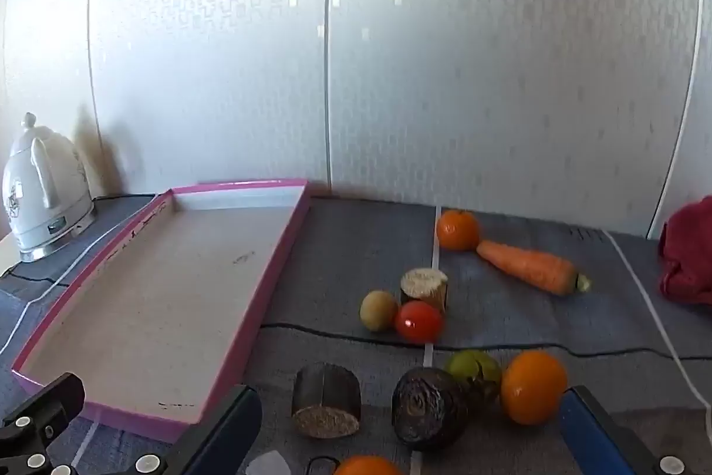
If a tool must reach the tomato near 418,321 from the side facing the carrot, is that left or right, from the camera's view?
right
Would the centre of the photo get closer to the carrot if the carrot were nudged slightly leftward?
yes
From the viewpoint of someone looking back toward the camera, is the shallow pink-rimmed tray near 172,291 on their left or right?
right
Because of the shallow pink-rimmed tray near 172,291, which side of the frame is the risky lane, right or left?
left
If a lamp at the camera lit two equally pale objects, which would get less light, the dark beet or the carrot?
the carrot
